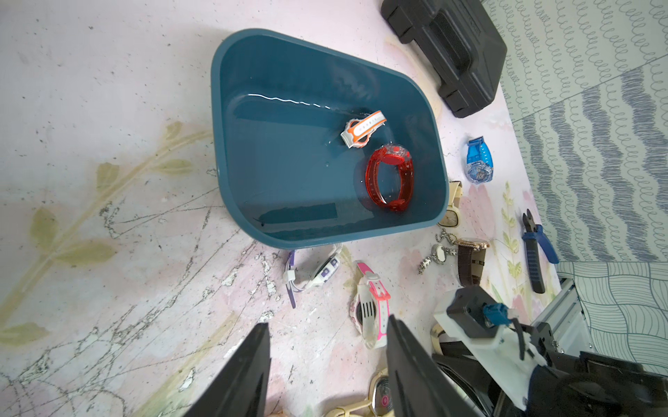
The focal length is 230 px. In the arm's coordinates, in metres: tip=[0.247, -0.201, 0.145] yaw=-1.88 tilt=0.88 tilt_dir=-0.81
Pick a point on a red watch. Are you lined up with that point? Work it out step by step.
Red watch: at (393, 154)
Going straight down, the gripper lands at: (253, 303)
Gap right in the image ~ 0.145 m
Gap up in the image ~ 0.153 m
Image right, in the arm's axes = (cos(yaw), sin(yaw)) = (cos(-1.88), sin(-1.88)) = (-0.304, -0.953)
Image up, in the arm's axes = (-sin(yaw), cos(yaw)) = (0.953, -0.304)
Move = gap right * image right + gap up * image up = 0.145 * (-0.304, -0.953) + 0.153 * (0.953, -0.304) = (0.102, -0.185) m
Target = tip + move = (0.247, -0.201) + (0.102, -0.185) = (0.349, -0.386) m
Distance to move = sqrt(0.102**2 + (-0.185)**2) = 0.211 m
Lined up (within 0.02 m)? 0.211 >= 0.02, so no
